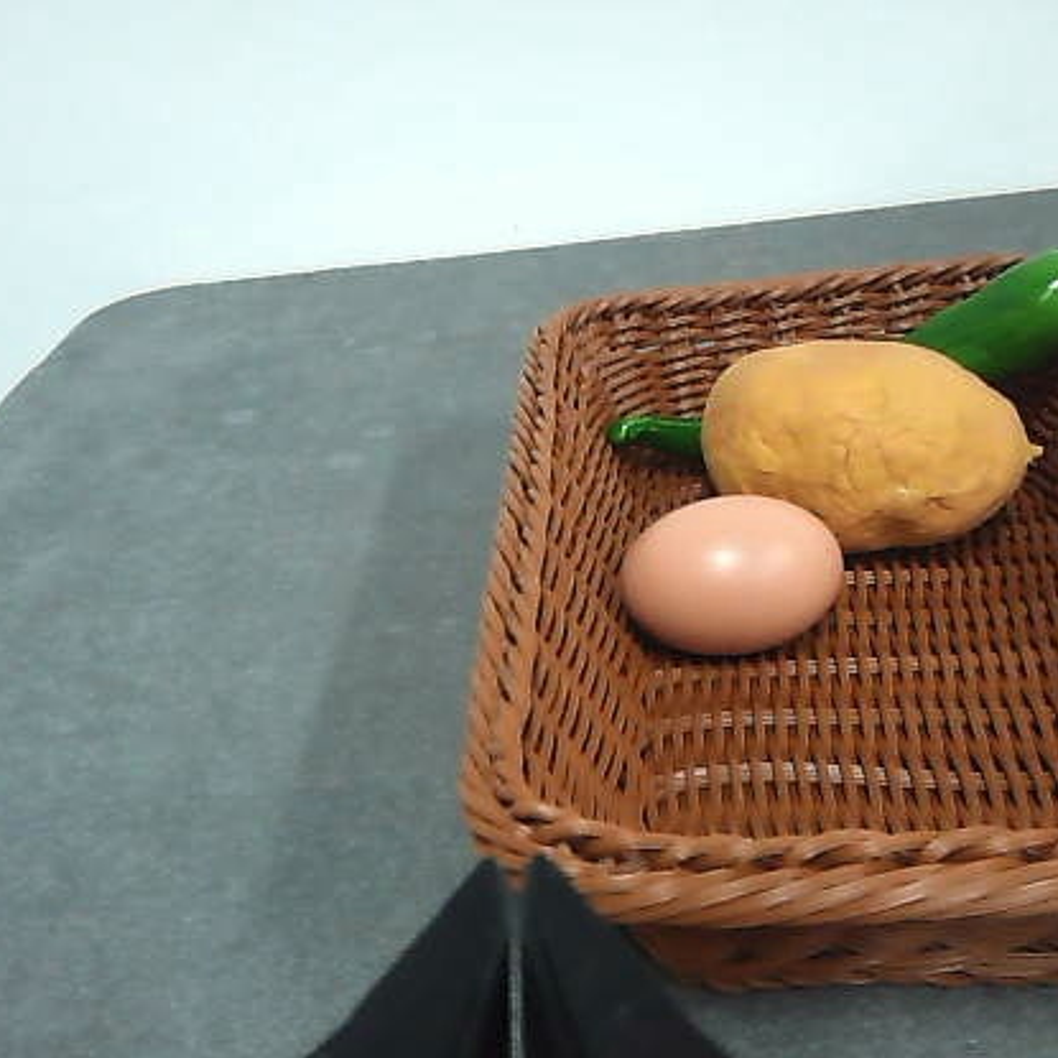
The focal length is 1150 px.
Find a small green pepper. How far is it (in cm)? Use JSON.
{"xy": [1026, 307], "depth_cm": 36.2}
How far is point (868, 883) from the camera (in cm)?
19.0
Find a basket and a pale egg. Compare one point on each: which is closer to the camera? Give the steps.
Basket: at (880, 893), depth ≈ 18.9 cm
Pale egg: at (727, 574), depth ≈ 30.3 cm
Compare the depths: 18.9 < 30.3
Closer to the camera: basket
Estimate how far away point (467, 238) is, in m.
0.69
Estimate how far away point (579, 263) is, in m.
0.68
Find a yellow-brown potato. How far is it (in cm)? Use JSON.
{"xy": [868, 442], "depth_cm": 32.1}
